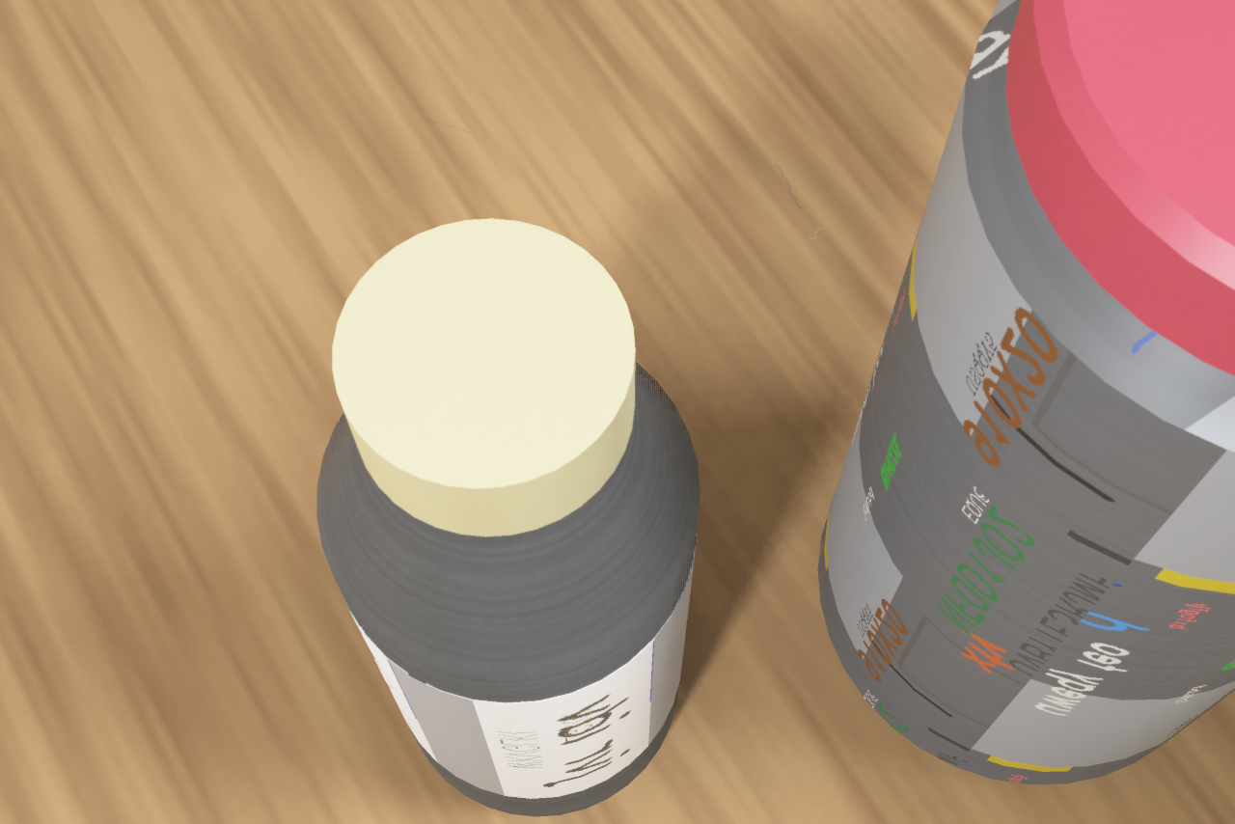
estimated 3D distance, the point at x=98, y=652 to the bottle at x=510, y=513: 0.14 meters.
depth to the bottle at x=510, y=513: 0.16 meters.
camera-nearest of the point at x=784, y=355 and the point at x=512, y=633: The point at x=512, y=633.
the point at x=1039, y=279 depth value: 0.14 meters.
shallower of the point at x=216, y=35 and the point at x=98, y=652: The point at x=98, y=652.
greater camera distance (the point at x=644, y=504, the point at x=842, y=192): The point at x=842, y=192.
